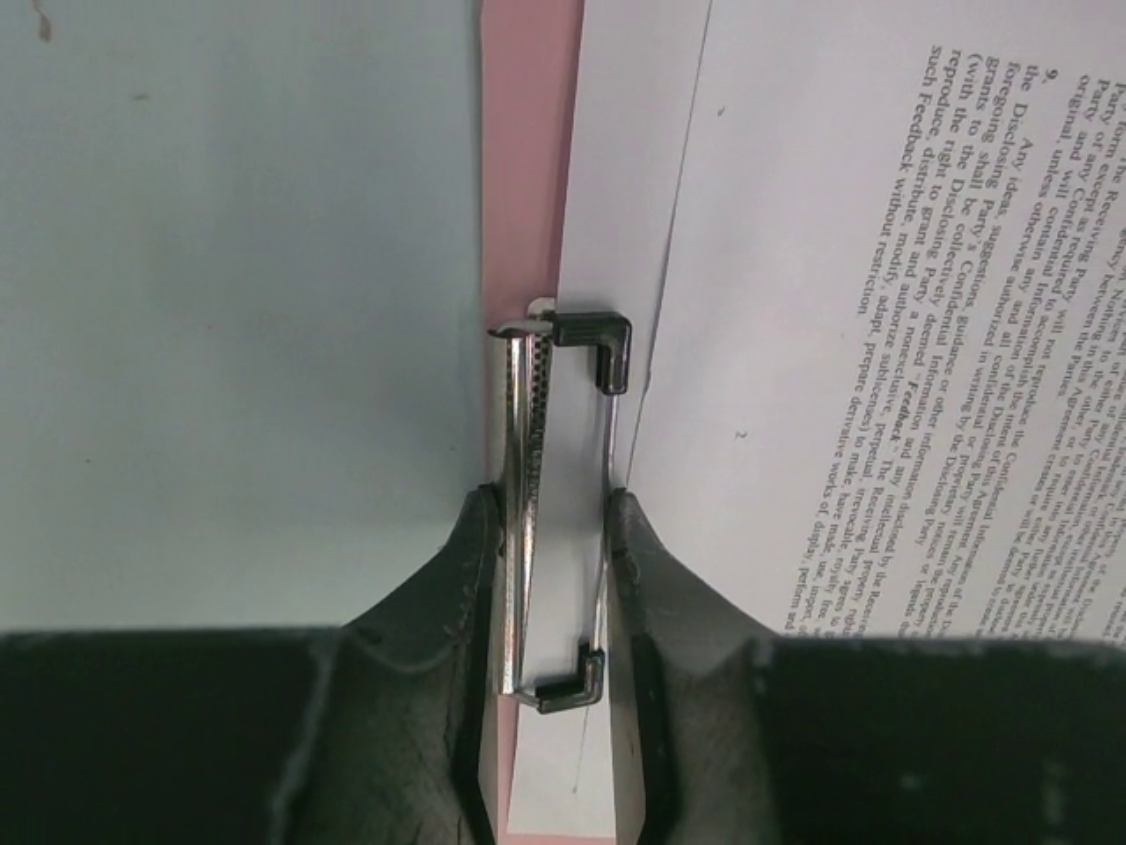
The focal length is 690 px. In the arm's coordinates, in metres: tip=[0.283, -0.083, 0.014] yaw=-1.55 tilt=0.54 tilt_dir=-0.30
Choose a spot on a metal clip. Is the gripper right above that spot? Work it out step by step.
Metal clip: at (516, 511)
Spot straight below the gripper: (557, 501)
Gap right in the picture ~ -0.009 m
Gap up in the picture ~ -0.001 m
Picture right, in the arm's axes = (cos(yaw), sin(yaw)) = (cos(-1.55), sin(-1.55)) = (0.021, -1.000)
Picture up, in the arm's axes = (-sin(yaw), cos(yaw)) = (1.000, 0.021)
Move = gap right * picture right + gap up * picture up = -0.009 * (0.021, -1.000) + (-0.001) * (1.000, 0.021) = (-0.001, 0.009) m
Goal = tip + move = (0.283, -0.083) + (-0.001, 0.009) = (0.282, -0.074) m
Distance to move = sqrt((-0.001)**2 + 0.009**2) = 0.009 m
Lined up (within 0.02 m)? 0.009 < 0.02, so yes
